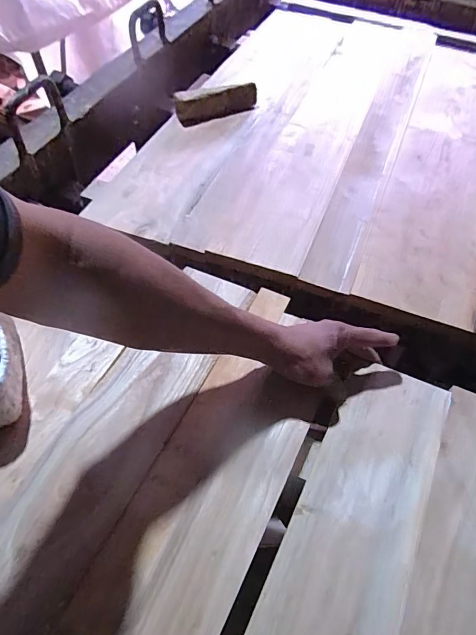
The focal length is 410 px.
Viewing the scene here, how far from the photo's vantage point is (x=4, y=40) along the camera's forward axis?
1.50 meters

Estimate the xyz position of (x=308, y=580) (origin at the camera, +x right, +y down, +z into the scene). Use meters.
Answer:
(0.067, 0.251, 0.340)

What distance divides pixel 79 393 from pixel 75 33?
176.7 centimetres

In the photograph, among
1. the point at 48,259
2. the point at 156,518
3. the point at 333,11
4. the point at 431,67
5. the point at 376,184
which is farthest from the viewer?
the point at 333,11

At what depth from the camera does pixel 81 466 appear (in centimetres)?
41.9

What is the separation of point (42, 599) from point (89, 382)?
23.7cm

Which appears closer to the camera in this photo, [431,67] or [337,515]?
[337,515]

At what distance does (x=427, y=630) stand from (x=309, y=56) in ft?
3.99

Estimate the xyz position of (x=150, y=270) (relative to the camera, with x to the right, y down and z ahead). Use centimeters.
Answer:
(-7.2, -3.1, 35.2)

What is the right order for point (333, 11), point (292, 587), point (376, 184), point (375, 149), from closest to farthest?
point (292, 587) < point (376, 184) < point (375, 149) < point (333, 11)

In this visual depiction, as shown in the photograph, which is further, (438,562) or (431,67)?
(431,67)

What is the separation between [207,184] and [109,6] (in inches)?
64.32

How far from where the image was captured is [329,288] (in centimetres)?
58.4

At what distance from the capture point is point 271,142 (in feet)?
2.78

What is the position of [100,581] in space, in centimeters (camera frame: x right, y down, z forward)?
(-12.9, 25.0, 34.0)

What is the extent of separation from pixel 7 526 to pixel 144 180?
0.57 m

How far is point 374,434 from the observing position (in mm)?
453

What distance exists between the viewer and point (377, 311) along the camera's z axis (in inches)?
22.94

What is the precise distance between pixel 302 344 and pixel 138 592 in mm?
293

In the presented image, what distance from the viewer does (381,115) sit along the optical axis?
928mm

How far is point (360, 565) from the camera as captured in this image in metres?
0.35

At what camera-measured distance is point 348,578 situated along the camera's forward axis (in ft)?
1.12

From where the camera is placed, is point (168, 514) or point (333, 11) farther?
point (333, 11)
